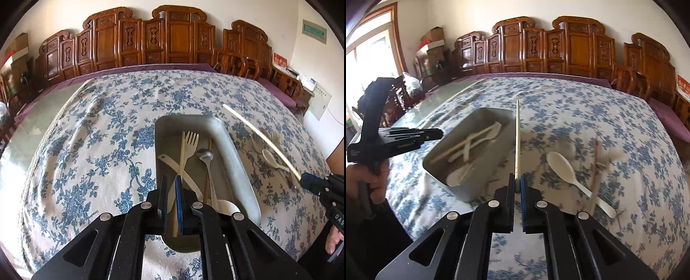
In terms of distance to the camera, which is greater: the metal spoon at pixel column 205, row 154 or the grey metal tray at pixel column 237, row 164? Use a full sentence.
For the metal spoon at pixel column 205, row 154 versus the grey metal tray at pixel column 237, row 164, the deeper object is the metal spoon.
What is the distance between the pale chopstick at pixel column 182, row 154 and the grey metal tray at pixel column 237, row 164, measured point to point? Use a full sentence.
Taking depth into account, the pale chopstick at pixel column 182, row 154 and the grey metal tray at pixel column 237, row 164 are 9.6 centimetres apart.
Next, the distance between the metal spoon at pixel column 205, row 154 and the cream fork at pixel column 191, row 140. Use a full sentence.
The cream fork at pixel column 191, row 140 lies at a distance from the metal spoon at pixel column 205, row 154 of about 3.7 centimetres.
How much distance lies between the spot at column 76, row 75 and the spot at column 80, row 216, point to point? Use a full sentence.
The 3D distance between the spot at column 76, row 75 and the spot at column 80, row 216 comes to 144.4 centimetres.
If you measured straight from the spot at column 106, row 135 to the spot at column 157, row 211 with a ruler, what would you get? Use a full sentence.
Between the spot at column 106, row 135 and the spot at column 157, row 211, the distance is 24.3 centimetres.
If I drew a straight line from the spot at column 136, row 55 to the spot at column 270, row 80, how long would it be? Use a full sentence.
In the real scene, the spot at column 136, row 55 and the spot at column 270, row 80 are separated by 153.9 centimetres, point to point.
